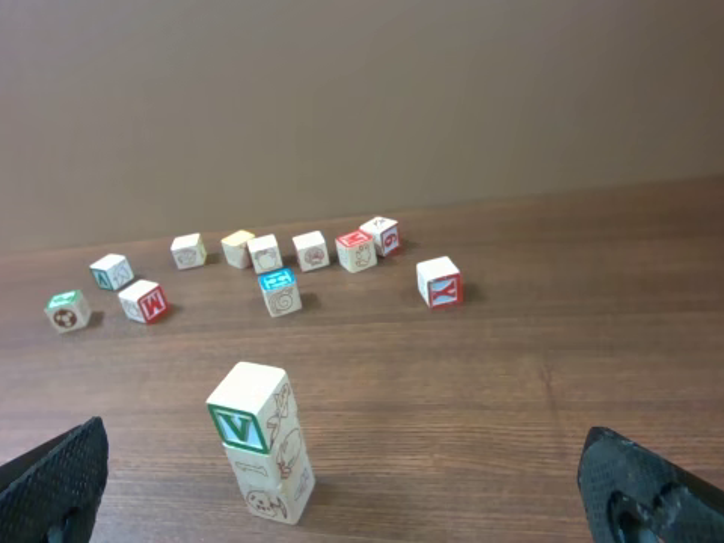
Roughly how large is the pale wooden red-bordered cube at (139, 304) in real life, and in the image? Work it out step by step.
Physical size ≈ 4.4 cm
Endpoints: (125, 314), (162, 290)
Apparent size = √((162 - 125)² + (314 - 290)²) = 44 px
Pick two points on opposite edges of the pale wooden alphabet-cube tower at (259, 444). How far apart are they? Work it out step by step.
Physical size ≈ 3.8 cm
Endpoints: (229, 455), (300, 431)
Apparent size = √((300 - 229)² + (455 - 431)²) = 75 px
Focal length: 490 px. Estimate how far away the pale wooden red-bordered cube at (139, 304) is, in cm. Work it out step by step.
Distance = focal length × physical size / apparent size = 490 × 4.4 / 44 = 49.0 cm
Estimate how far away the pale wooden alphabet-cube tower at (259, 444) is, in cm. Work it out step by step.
Distance = focal length × physical size / apparent size = 490 × 3.8 / 75 = 24.8 cm
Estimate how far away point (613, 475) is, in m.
0.083
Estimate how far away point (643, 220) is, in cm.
48.8
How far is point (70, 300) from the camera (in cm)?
49.1
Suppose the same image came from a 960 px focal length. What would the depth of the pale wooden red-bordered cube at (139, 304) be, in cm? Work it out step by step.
Distance = focal length × physical size / apparent size = 960 × 4.4 / 44 = 96.0 cm
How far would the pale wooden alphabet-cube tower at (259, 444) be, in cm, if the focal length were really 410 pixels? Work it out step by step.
Distance = focal length × physical size / apparent size = 410 × 3.8 / 75 = 20.8 cm
